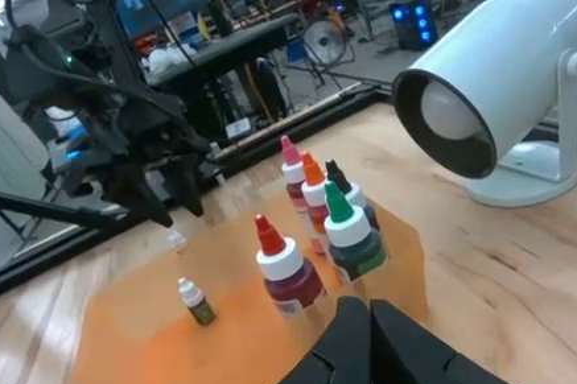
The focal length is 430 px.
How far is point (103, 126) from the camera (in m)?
0.47
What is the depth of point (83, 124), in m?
0.48
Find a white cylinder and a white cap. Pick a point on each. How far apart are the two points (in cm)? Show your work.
White cylinder: at (493, 60), depth ≈ 30.4 cm
White cap: at (281, 264), depth ≈ 26.3 cm
Offset in the image plane ≈ 20.5 cm
Depth offset = 30.4 − 26.3 = 4.1 cm
Total distance = √(offset in the image plane² + depth offset²) = √(20.5² + 4.1²) = 20.9 cm
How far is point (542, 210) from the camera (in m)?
0.36
